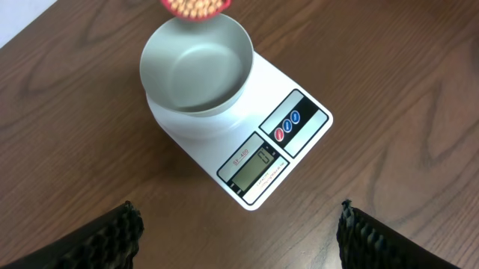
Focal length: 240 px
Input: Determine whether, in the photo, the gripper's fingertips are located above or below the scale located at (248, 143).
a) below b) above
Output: a
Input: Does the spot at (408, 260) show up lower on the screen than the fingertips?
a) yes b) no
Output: a
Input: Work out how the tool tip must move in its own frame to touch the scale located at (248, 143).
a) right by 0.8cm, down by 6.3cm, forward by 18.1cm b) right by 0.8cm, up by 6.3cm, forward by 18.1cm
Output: a
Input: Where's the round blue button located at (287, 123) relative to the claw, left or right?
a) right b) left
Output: a
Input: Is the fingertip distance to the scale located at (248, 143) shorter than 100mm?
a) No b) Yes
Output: a
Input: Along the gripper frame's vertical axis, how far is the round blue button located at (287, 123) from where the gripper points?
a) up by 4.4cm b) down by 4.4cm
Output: b
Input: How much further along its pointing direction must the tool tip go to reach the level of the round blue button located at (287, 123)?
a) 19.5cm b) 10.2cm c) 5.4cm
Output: a
